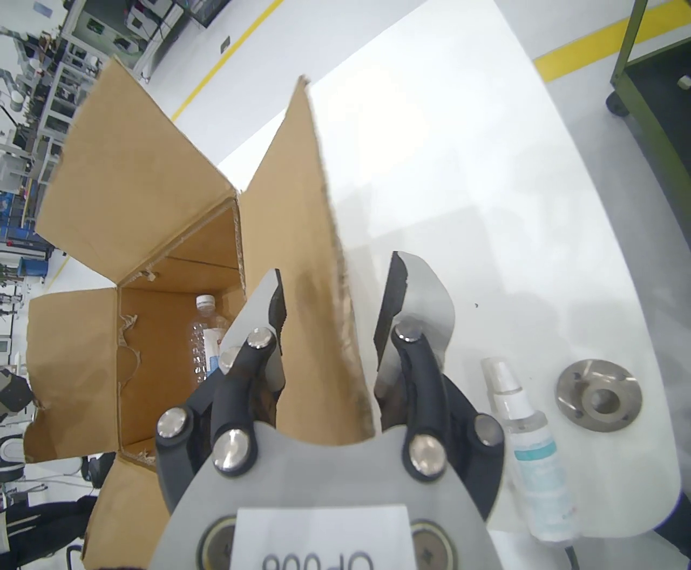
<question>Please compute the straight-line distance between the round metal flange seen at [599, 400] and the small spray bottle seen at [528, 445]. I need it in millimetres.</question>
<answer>Roughly 63 millimetres</answer>
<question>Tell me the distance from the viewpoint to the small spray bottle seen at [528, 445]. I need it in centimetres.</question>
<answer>Roughly 18 centimetres</answer>
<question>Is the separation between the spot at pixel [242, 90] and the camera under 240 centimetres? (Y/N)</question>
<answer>Y</answer>
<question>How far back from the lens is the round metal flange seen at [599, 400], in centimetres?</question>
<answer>Roughly 17 centimetres</answer>
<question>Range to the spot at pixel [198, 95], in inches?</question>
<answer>Roughly 78 inches</answer>
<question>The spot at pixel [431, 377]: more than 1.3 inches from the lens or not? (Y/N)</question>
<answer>Y</answer>
